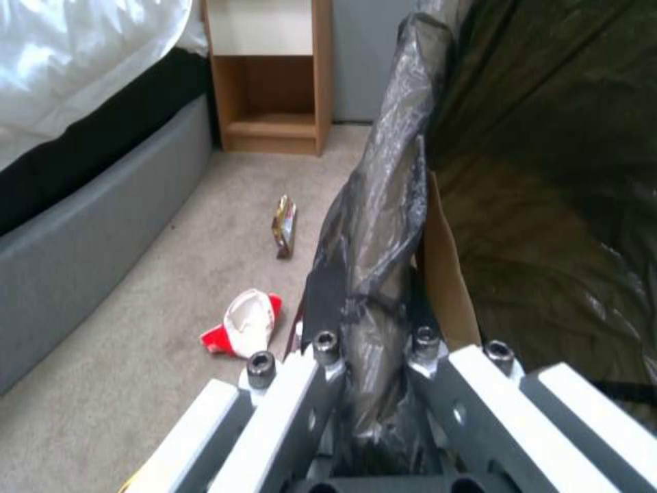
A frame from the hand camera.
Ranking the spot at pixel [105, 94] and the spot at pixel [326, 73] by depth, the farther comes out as the spot at pixel [326, 73].
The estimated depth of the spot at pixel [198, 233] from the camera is 93.1 cm.
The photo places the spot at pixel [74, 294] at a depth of 66.9 cm.
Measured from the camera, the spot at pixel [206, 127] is 114.5 cm away.
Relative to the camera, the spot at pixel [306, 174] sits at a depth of 121.0 cm.
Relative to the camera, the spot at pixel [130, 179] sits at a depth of 78.0 cm.
